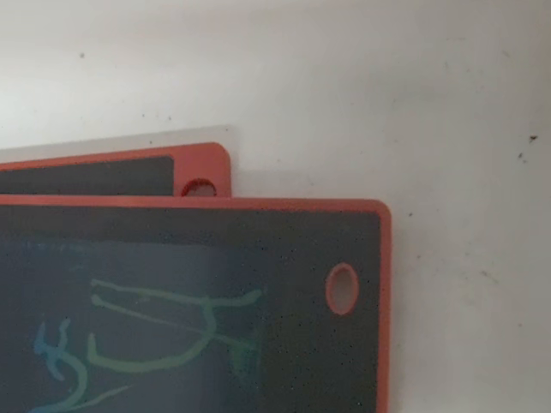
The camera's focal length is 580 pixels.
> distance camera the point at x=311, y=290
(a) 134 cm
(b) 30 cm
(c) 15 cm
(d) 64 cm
(c) 15 cm
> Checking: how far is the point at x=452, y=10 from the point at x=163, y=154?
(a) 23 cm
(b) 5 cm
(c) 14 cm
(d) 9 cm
(d) 9 cm
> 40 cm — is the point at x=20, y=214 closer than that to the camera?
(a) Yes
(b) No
(a) Yes
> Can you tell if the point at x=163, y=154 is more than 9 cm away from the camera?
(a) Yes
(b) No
(a) Yes
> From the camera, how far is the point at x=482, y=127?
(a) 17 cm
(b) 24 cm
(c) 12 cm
(a) 17 cm
